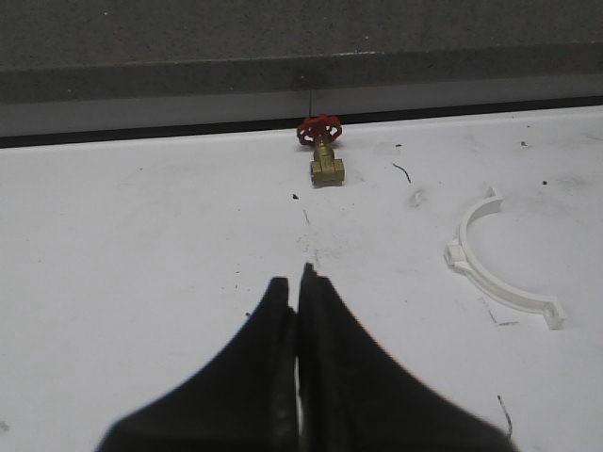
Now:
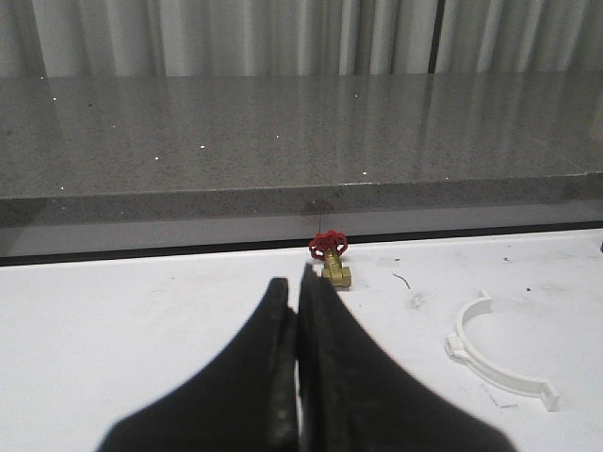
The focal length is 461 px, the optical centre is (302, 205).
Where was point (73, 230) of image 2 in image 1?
[14, 111]
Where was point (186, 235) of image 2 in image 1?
[151, 116]
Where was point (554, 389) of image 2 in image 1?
[560, 309]
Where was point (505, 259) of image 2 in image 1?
[523, 143]
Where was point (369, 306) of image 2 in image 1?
[363, 204]
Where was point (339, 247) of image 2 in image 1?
[332, 131]
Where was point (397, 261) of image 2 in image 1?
[398, 147]
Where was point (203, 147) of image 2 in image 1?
out of view
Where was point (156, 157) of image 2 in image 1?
[106, 12]
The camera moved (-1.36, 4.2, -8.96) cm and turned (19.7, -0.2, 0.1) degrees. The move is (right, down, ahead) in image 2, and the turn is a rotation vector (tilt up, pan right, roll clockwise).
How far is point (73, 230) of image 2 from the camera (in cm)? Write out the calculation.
Match in image 1: (14, 111)
Lens distortion: small
Corrected for the turn = (14, 111) rotated by (-19.7, 0.2, -0.1) degrees = (19, 272)
Disparity in x = 19 - 73 = -54 px
Pixels from centre = 19 - 302 = -283 px
Depth = (focal length · move right - pixels from centre · move ahead) / disparity = (461 · (-1.36) - (-283) · (-8.96)) / (-54) = (-626.96 - 2535.68) / (-54) = -3162.64 / (-54) = 58.6 cm
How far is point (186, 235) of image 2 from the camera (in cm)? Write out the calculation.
Match in image 1: (151, 116)
Lens distortion: small
Corrected for the turn = (151, 116) rotated by (-19.7, 0.2, -0.1) degrees = (154, 276)
Disparity in y = 276 - 235 = 41 px
Pixels from centre = 276 - 205 = 71 px
Depth = (focal length · move down - pixels from centre · move ahead) / disparity = (461 · 4.2 - 71 · (-8.96)) / 41 = (1936.2 - (-636.16)) / 41 = 2572.36 / 41 = 62.7 cm
